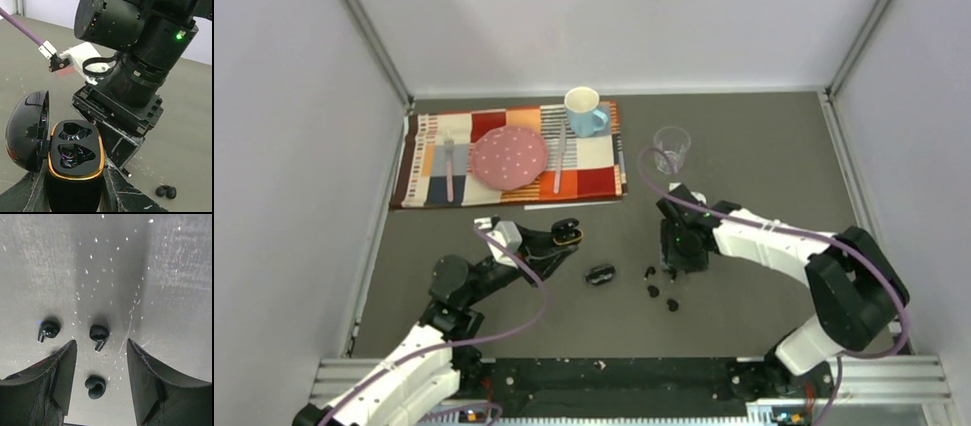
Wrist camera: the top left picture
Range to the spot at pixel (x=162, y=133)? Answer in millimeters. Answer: 508 mm
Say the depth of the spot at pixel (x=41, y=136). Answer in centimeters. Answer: 11.0 cm
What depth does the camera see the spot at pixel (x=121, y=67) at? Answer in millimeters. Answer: 337 mm
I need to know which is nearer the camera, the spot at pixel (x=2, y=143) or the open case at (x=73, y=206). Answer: The open case at (x=73, y=206)
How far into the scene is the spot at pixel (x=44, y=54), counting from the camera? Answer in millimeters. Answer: 359 mm
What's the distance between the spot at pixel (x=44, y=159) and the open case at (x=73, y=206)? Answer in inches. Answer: 0.9 in
